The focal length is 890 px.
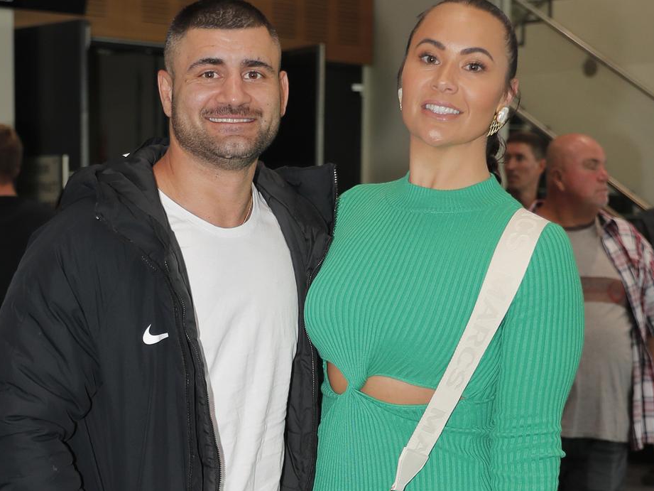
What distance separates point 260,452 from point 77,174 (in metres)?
0.69

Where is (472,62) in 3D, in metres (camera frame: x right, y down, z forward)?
(0.30, -0.37, 1.81)

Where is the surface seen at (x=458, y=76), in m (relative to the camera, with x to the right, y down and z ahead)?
(0.27, -0.34, 1.81)

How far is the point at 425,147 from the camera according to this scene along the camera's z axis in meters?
1.88

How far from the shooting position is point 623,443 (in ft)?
11.7

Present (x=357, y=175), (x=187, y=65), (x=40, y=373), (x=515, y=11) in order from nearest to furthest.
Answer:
(x=40, y=373) → (x=187, y=65) → (x=515, y=11) → (x=357, y=175)

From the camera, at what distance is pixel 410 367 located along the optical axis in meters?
1.75

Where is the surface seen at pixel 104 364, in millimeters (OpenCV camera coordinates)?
(-413, 219, 1651)

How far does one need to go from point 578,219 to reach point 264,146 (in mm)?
2083

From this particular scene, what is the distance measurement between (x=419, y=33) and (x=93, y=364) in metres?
0.94

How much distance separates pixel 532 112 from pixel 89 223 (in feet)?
16.3

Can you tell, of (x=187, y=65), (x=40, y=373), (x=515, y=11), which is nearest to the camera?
(x=40, y=373)

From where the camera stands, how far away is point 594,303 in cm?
354

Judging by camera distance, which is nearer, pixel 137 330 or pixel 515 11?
pixel 137 330

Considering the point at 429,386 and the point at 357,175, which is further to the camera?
the point at 357,175

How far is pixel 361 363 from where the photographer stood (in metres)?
1.79

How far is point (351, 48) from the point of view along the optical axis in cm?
735

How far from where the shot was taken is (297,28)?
701cm

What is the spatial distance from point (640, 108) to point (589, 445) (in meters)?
3.24

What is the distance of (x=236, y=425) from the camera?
1.83m

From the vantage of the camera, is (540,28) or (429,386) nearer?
(429,386)

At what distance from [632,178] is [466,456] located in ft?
15.7

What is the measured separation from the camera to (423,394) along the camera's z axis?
1.75 metres
